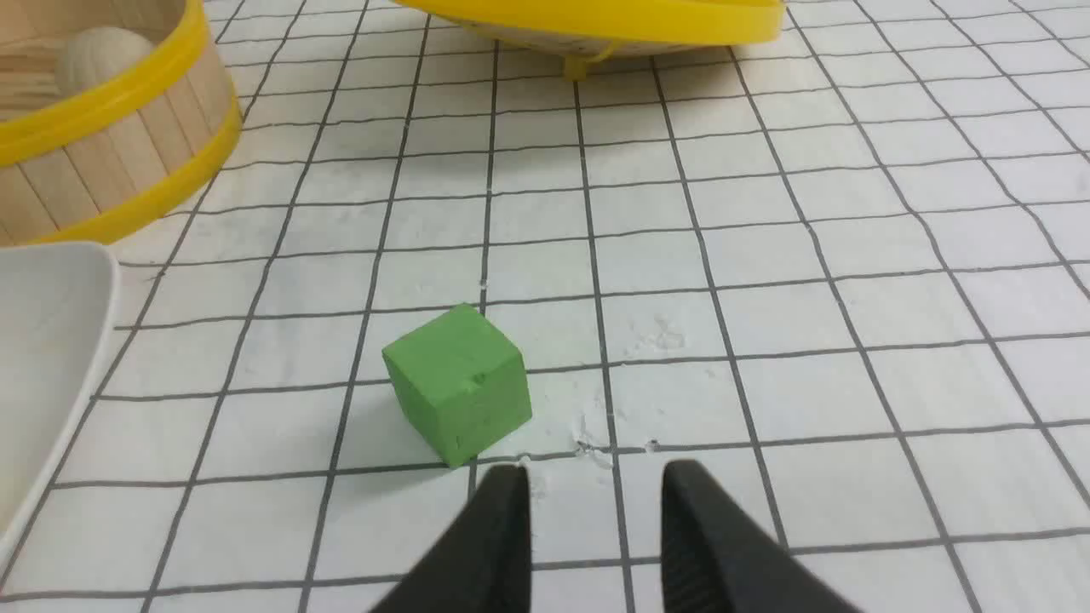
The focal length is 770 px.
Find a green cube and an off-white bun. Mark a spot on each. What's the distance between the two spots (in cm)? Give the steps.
Green cube: pixel (459, 384), depth ≈ 24.4 cm
Off-white bun: pixel (94, 56), depth ≈ 37.8 cm
Difference across the image ≈ 24.6 cm
Depth difference = 37.8 − 24.4 = 13.4 cm
Distance = √(difference across the image² + depth difference²) = √(24.6² + 13.4²) = 28.0 cm
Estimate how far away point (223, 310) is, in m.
0.336
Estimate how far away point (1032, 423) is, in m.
0.260
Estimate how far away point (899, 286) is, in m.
0.313
